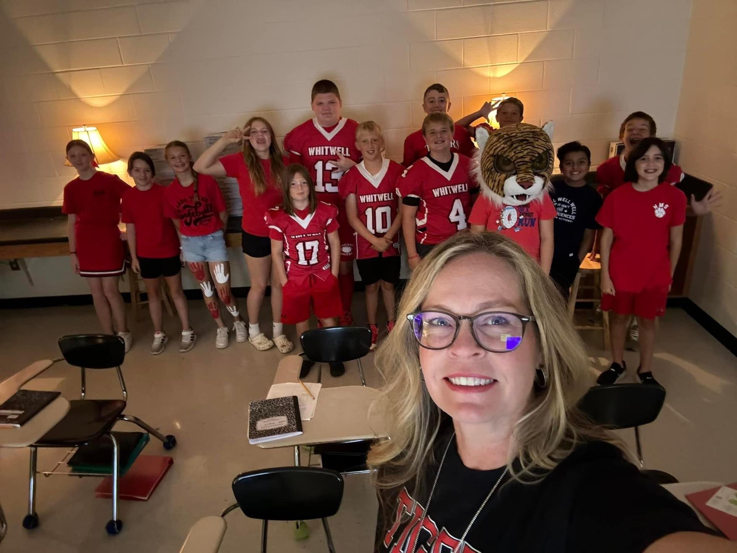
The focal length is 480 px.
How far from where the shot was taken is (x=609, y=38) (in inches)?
137

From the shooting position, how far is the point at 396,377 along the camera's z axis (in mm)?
1243

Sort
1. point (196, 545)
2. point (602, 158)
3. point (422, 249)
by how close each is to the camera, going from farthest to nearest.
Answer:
1. point (602, 158)
2. point (422, 249)
3. point (196, 545)

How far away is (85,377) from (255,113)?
231 centimetres

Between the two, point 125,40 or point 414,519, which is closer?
point 414,519

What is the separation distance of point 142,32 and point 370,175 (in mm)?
2163

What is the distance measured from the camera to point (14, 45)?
3.73 m

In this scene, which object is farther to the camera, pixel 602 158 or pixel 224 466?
pixel 602 158

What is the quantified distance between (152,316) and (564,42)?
12.0 feet

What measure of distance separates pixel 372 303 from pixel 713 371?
216cm

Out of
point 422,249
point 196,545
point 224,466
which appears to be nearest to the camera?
point 196,545

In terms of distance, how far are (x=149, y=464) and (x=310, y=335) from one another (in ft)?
3.60

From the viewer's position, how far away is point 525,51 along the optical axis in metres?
3.55

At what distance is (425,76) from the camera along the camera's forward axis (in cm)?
364

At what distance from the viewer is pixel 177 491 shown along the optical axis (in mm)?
2314

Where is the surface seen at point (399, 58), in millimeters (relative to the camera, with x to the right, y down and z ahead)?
(231, -1633, 3609)

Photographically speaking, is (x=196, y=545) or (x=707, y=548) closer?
(x=707, y=548)

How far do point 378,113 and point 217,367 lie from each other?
2.26m

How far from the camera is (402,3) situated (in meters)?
3.47

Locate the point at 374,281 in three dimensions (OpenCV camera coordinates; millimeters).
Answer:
(42, 33, 3396)

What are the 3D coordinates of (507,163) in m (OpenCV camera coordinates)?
(0.68, -0.55, 2.35)

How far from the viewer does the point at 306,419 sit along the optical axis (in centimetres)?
181

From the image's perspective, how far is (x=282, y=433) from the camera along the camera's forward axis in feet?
5.60
